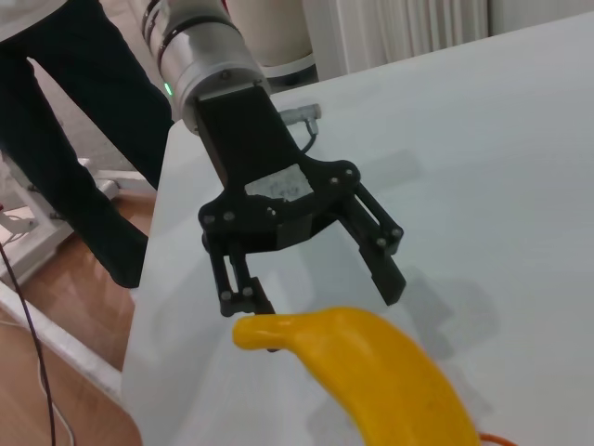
> Is the camera closer to the surface at column 355, row 54 than to the worktop at column 483, row 139? (yes/no)
No
> Need the farther of the surface at column 325, row 124 and the surface at column 175, row 22 from the camera.
surface at column 325, row 124
> What's the depth of the surface at column 465, row 303 in this frame, in millimeters? Just the number.
365
> From the camera, how far is the surface at column 16, row 414, in millimeters? Just the number.
1365
> Tell me the distance from the camera to the surface at column 51, row 250. Give it in millimeters. Just the number.
1860
> need distance the worktop at column 483, row 139 to the surface at column 355, row 54
Give it in millimeters. Just the number.
1299
> Estimate depth: the surface at column 167, row 313. Give it in millimeters. Just the number.
427
> How far apart, point to point, are the surface at column 51, row 250 and the surface at column 16, row 414, in millimeters? Just the number.
634
